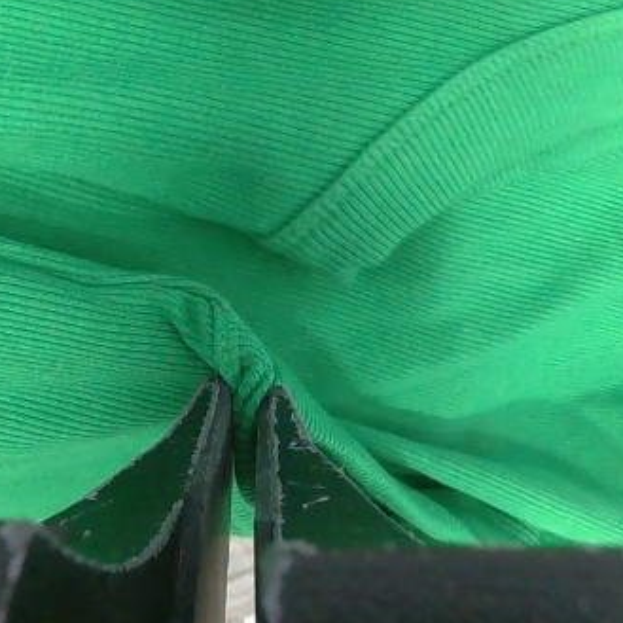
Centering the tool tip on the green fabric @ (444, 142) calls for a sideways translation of 39 mm right.
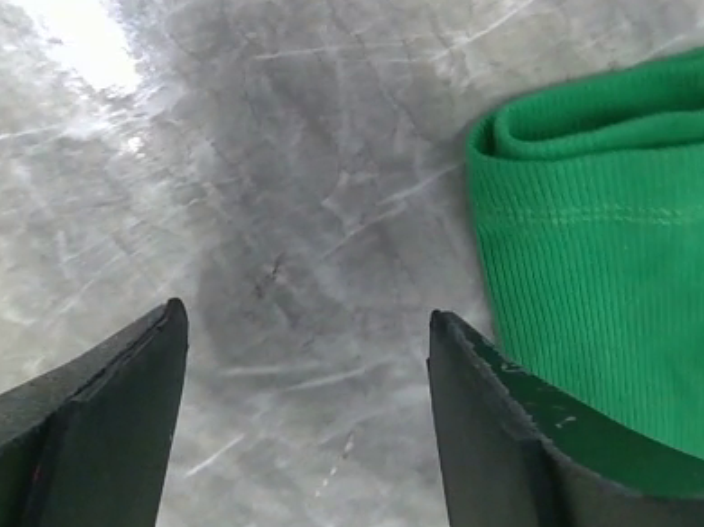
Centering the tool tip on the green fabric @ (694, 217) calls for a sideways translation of 87 mm right.
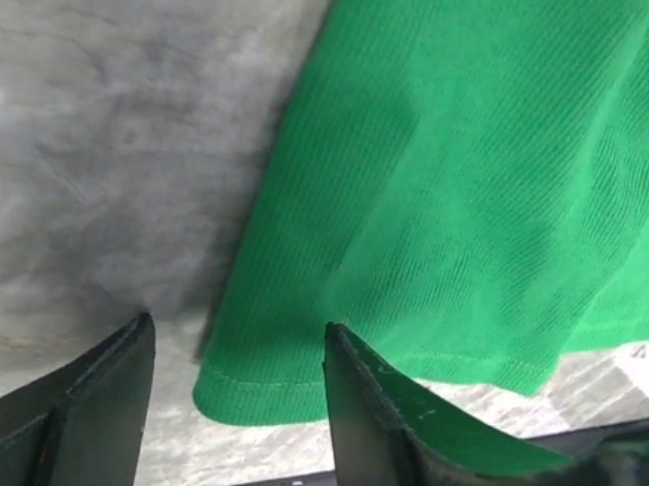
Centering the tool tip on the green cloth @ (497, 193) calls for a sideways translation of 70 mm right.
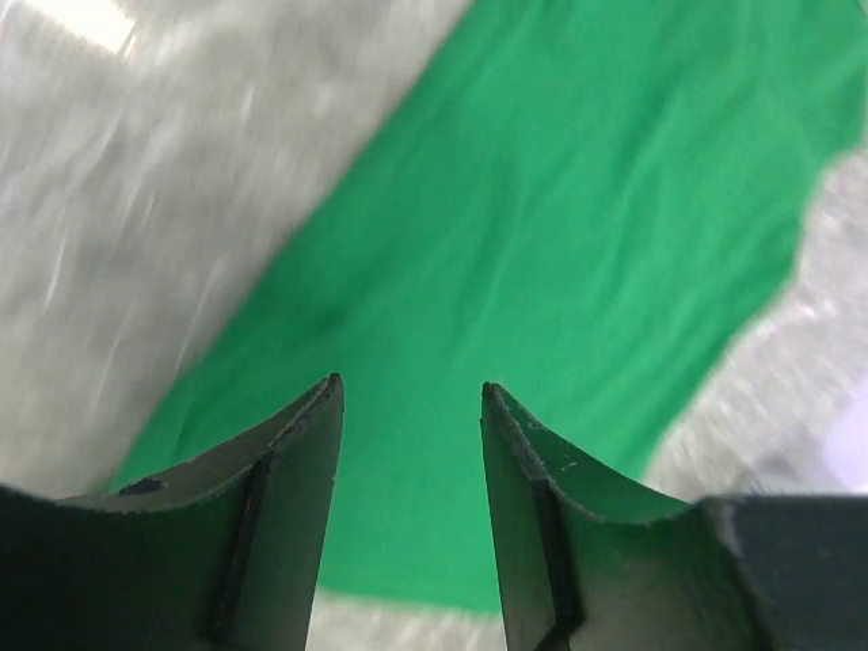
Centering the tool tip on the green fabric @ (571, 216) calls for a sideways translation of 79 mm right.
